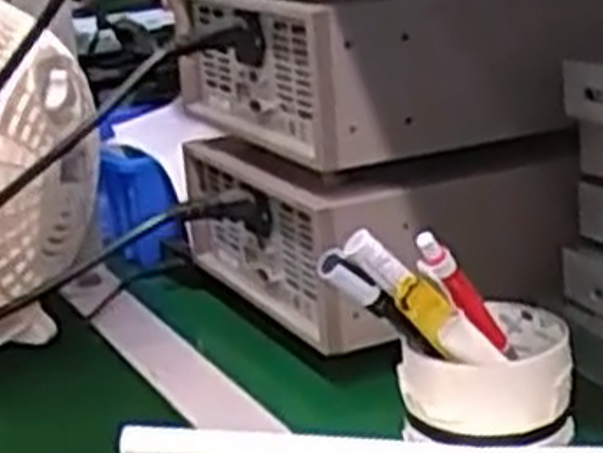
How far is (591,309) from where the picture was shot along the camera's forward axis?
2.308 feet

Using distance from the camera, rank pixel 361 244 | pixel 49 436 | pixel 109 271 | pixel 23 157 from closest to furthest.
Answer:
pixel 361 244 → pixel 49 436 → pixel 23 157 → pixel 109 271

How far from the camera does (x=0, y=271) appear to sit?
73.2cm

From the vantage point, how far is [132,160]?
37.34 inches

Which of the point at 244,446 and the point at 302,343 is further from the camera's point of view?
the point at 302,343

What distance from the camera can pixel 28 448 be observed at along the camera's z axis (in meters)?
0.66

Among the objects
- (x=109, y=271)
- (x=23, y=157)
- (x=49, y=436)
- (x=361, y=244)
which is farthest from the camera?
(x=109, y=271)

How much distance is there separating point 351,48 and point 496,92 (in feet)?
0.35

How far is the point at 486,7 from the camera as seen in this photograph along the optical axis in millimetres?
711

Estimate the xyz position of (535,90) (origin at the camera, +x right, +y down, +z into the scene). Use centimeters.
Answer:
(13.8, -8.0, 73.0)

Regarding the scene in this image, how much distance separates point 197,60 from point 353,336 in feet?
0.67

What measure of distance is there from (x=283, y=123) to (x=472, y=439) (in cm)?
22.9

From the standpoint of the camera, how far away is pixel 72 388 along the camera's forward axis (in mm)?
728

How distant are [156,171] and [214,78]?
6.42 inches

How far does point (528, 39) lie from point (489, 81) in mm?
35

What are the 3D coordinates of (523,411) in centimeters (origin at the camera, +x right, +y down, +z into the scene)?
(10.7, 9.0, 59.7)

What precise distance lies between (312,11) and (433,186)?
125 millimetres

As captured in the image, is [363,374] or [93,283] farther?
[93,283]

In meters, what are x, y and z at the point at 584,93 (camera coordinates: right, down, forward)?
(0.157, -0.073, 0.684)

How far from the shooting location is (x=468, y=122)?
727 millimetres

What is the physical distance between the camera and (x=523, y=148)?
74.0 cm

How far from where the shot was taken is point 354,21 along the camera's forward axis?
67.6 cm

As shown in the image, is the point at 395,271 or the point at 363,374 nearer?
the point at 395,271
